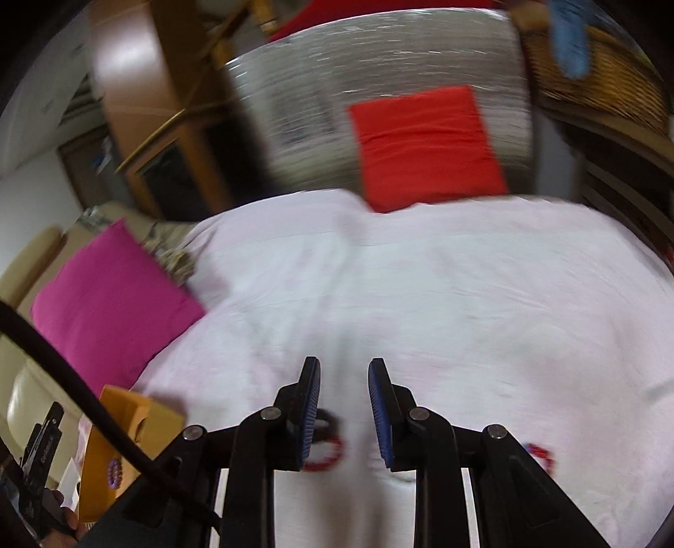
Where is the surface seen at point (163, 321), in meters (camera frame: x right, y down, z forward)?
(-0.343, 0.049, 0.413)

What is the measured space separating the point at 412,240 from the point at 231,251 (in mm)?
373

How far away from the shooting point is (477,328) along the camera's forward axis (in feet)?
0.855

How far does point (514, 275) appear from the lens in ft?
0.990

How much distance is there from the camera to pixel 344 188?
879 millimetres

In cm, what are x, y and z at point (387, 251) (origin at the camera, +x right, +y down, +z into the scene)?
(8.0, -7.6, 43.4)

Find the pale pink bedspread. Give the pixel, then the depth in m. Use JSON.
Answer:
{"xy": [421, 295], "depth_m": 0.330}

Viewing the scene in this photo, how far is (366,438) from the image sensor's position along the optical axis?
21.4 centimetres

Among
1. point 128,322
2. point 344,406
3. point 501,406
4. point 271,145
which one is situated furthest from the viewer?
point 271,145

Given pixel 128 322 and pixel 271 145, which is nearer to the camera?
pixel 128 322

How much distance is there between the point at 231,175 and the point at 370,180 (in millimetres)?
488

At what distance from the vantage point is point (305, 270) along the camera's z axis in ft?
1.464

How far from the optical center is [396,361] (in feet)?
0.864

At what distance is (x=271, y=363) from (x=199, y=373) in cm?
13.1

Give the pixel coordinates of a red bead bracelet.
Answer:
(324, 458)

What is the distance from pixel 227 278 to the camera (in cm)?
52.6

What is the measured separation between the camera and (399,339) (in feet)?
0.939

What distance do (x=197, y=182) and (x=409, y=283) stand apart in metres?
0.753

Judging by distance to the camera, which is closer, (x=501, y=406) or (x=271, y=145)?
(x=501, y=406)
